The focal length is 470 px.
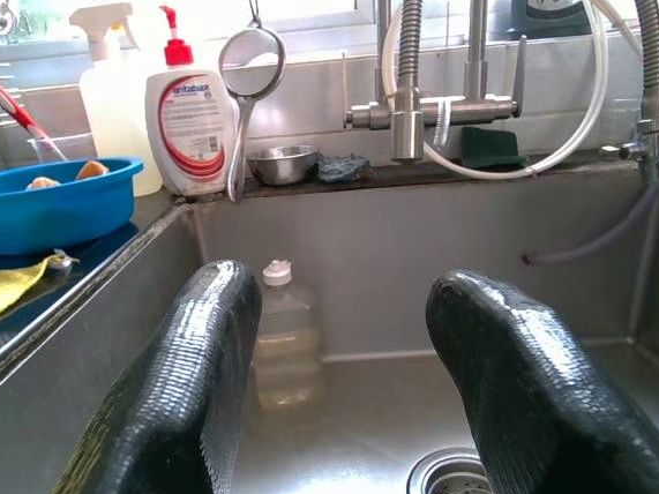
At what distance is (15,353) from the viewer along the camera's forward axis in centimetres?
23.1

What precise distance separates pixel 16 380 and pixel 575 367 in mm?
255

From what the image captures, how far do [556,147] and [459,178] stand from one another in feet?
0.460

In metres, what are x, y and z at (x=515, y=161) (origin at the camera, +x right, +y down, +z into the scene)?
(0.199, -0.093, 0.502)

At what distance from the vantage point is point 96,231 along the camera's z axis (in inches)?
15.10

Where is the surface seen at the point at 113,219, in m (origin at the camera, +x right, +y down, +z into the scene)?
(-0.188, -0.024, 0.397)

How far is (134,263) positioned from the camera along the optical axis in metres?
0.367

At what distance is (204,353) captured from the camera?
63 mm

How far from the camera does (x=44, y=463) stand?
237mm

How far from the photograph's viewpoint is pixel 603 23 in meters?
0.506

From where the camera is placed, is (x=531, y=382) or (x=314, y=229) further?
(x=314, y=229)

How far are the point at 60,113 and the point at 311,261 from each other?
0.343 metres

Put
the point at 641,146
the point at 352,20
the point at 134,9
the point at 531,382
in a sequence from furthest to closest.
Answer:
the point at 352,20
the point at 134,9
the point at 641,146
the point at 531,382

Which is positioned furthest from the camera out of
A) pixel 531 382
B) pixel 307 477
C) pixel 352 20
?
pixel 352 20

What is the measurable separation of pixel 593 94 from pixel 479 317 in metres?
0.544

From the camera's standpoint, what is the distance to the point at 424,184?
0.506 m

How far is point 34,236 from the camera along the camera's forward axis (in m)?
0.352

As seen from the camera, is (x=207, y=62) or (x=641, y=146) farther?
(x=207, y=62)

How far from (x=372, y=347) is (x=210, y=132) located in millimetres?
322

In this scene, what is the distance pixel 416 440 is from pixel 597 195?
329mm

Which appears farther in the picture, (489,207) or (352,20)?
(352,20)

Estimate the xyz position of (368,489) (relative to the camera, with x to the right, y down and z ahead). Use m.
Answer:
(0.035, 0.220, 0.414)

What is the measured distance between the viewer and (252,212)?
20.45 inches
